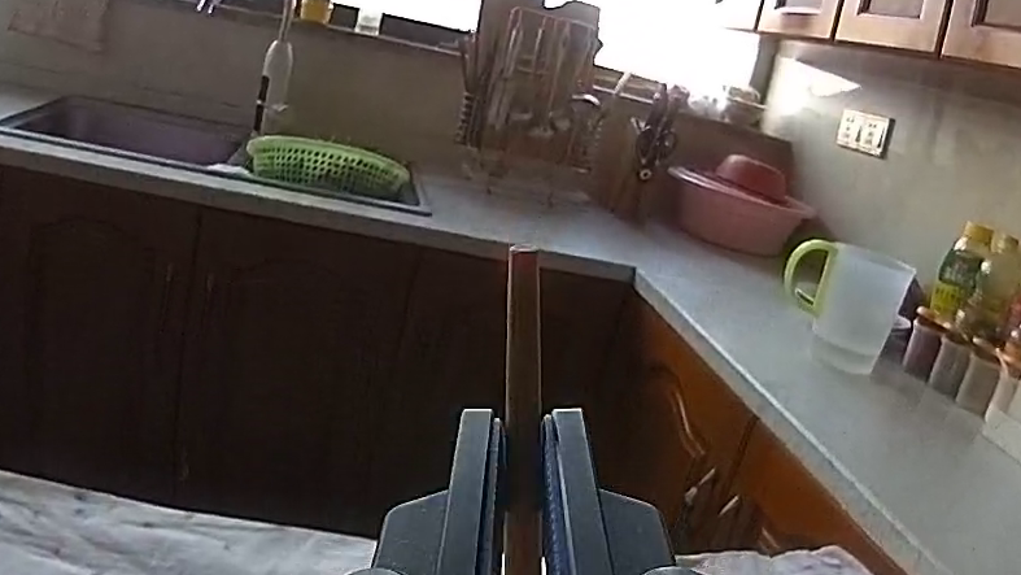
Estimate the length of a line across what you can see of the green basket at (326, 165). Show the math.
Real size ≈ 28.6 cm
Edges: (248, 152), (409, 179)
Size in pixels = √((409 - 248)² + (179 - 152)²) = 163 px
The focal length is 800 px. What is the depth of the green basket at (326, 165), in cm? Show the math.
Distance = focal length · real size / size in pixels = 800 · 28.6 / 163 = 140.4 cm
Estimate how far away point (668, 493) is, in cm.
106.5
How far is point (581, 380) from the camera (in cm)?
135.7
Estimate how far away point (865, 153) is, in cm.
163.1
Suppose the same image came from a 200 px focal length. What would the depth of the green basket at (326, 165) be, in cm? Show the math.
Distance = focal length · real size / size in pixels = 200 · 28.6 / 163 = 35.1 cm
